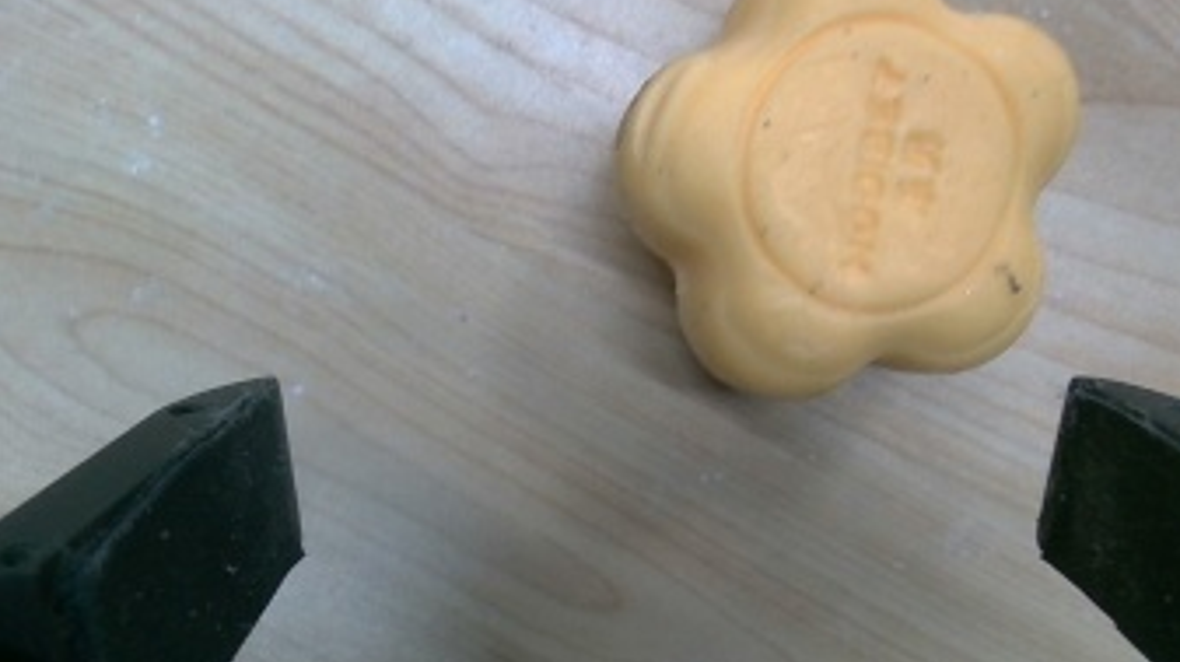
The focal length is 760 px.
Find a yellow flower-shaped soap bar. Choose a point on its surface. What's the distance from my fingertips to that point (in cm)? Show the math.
Where the fingertips would meet: pixel (685, 422), depth: about 11.2 cm
Yellow flower-shaped soap bar: pixel (842, 148), depth: about 9.8 cm
Ahead = object depth - fingertip depth = 9.8 - 11.2 = -1.4 cm
Right of the fingertips: about 1.9 cm
Down from the fingertips: about -3.6 cm
Total distance = sqrt(ahead^2 + right^2 + down^2) = sqrt((-1.4)^2 + 1.9^2 + (-3.6)^2) = 4.3 cm
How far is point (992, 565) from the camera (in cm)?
14.4
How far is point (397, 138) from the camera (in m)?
0.126
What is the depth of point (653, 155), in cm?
10.1
